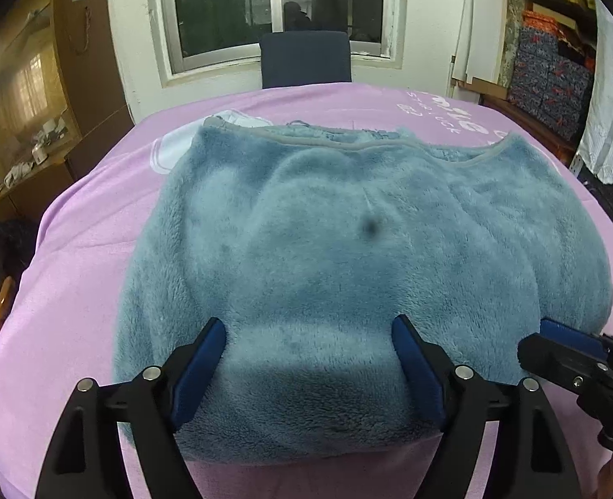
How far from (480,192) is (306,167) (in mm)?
125

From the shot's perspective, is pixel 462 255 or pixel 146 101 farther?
pixel 146 101

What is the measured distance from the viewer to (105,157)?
31.0 centimetres

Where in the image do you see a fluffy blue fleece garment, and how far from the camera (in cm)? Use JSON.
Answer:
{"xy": [349, 254], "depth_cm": 12.2}

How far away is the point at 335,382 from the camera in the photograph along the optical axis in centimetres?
8.8

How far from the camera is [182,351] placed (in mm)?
80

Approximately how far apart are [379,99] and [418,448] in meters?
0.48

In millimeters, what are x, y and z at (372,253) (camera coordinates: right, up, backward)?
(32, -2, -122)

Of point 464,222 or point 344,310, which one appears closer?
point 344,310

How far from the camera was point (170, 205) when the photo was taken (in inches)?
5.35

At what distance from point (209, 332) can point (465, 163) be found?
0.711 ft

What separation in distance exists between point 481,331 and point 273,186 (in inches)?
5.47

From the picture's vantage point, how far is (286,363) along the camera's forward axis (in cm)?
9.2

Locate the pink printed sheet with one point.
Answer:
[77, 262]

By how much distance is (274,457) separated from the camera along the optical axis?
0.08 meters

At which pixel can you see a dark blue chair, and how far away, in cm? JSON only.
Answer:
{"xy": [306, 58], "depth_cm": 87.3}

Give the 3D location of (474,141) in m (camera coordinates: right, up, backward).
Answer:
(0.254, 0.165, -0.305)

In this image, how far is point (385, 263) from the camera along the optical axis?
0.12 metres

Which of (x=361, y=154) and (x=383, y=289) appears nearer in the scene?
(x=383, y=289)

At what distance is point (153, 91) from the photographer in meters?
0.91
